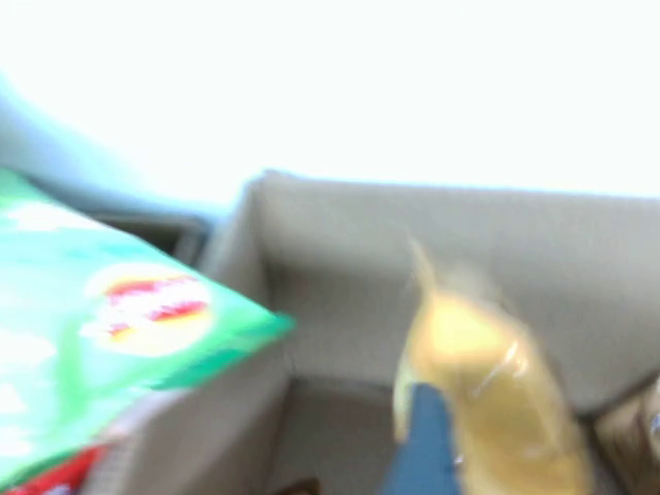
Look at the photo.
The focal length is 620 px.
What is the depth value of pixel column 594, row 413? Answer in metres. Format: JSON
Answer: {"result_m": 0.381}
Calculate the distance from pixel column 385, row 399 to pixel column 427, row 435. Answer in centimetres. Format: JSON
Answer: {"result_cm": 31.4}
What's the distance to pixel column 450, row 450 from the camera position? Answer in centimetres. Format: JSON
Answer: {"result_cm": 9.0}
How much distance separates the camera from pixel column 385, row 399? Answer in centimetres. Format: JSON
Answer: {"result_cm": 40.0}
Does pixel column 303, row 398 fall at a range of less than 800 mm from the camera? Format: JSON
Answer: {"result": true}
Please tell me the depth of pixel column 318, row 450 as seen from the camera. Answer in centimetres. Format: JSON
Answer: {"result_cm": 38.2}
